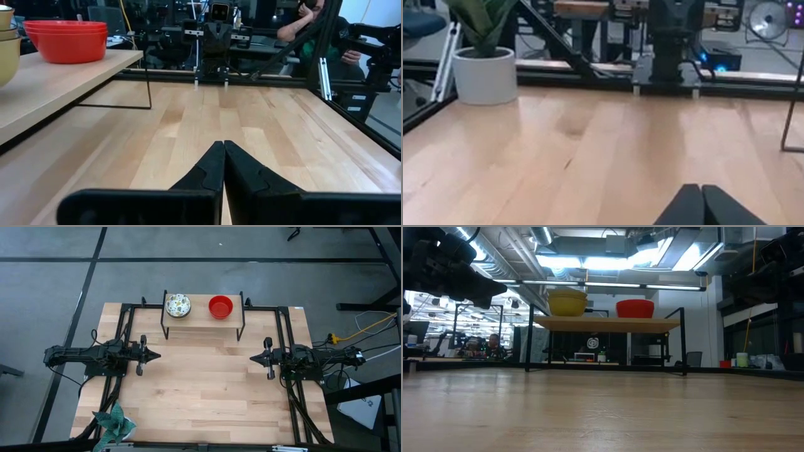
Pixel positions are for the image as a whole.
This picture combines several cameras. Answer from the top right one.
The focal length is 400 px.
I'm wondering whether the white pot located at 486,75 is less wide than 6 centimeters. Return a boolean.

False

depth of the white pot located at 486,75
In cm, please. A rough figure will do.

64

